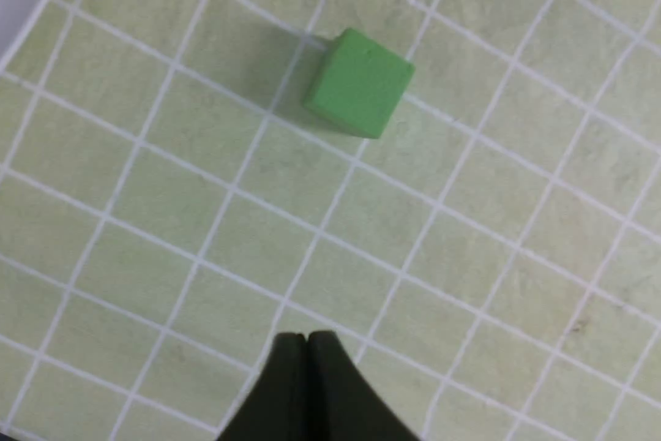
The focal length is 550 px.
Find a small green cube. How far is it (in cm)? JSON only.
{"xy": [363, 78], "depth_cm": 23.5}
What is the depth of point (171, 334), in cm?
28.0
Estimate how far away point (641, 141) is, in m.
0.290
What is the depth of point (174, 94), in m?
0.262
